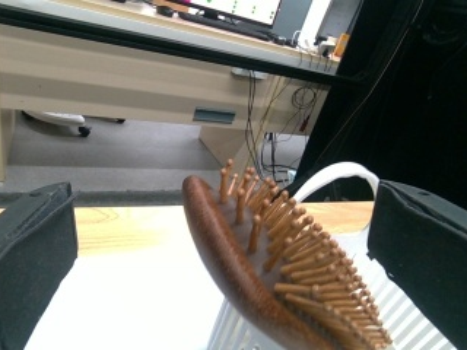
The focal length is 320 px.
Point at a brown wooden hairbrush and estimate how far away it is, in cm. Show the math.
Pixel: (282, 269)
Opposite edges: (237, 307), (322, 229)
Apparent size = sqrt((322 - 237)^2 + (307 - 229)^2) = 115 px
Actual size: about 3.5 cm
Depth = focal length * actual size / apparent size = 320 * 3.5 / 115 = 9.7 cm
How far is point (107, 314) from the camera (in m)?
0.243
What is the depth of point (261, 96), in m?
1.490
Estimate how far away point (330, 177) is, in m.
0.192
